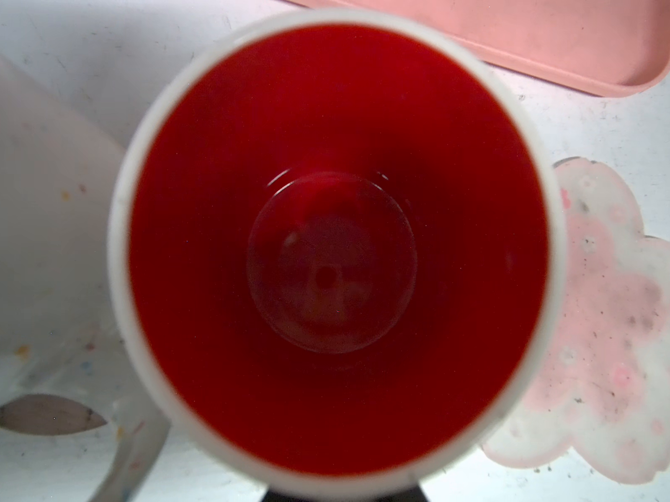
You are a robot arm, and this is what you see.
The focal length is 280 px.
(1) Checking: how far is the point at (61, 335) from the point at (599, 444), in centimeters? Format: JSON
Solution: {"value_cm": 22.4}
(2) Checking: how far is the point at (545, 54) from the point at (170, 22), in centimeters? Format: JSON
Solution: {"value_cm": 20.4}
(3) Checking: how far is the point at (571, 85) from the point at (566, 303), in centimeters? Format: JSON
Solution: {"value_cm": 11.3}
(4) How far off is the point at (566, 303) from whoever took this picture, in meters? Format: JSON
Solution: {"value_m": 0.147}
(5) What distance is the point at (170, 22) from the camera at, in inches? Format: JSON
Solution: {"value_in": 5.6}
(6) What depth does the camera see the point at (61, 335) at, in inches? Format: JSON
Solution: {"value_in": 2.6}
